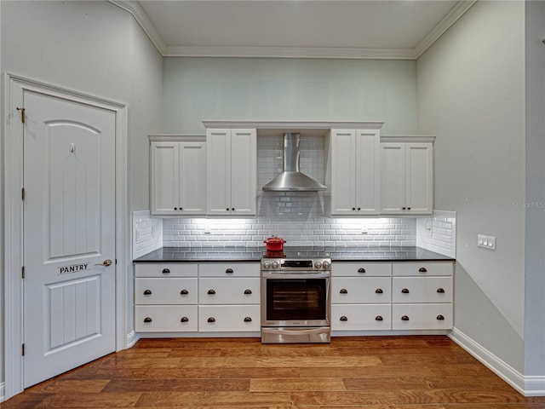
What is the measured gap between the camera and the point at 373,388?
7.62ft

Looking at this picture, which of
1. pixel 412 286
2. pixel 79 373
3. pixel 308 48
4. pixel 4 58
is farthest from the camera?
pixel 308 48

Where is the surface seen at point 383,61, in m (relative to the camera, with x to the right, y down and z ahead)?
(1.55, -1.99, 3.81)

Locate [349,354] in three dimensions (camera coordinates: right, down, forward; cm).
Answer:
(79, 155, 281)

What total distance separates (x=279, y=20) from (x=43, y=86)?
2467 millimetres

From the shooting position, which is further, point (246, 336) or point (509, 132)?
point (246, 336)

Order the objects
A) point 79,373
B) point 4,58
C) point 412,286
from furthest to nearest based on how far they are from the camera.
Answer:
point 412,286
point 79,373
point 4,58

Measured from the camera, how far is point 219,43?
3.61 meters

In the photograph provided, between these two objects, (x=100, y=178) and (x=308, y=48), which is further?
(x=308, y=48)

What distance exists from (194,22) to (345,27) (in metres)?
1.79

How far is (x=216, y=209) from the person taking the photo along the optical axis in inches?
133

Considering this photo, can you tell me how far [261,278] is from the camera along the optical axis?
3.06m

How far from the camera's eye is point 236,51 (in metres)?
3.70

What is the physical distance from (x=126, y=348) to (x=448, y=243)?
3.77 meters

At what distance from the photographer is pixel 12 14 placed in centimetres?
212

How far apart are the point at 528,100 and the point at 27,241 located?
4264 mm

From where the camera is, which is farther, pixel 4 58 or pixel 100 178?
pixel 100 178

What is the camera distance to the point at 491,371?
251cm

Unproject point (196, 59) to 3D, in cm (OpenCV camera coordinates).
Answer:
(-105, -200, 375)

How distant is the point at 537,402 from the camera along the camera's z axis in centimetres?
213

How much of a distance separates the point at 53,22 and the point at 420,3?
3581 mm

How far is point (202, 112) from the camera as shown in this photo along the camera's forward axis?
12.4 feet

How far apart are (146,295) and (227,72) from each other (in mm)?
3022
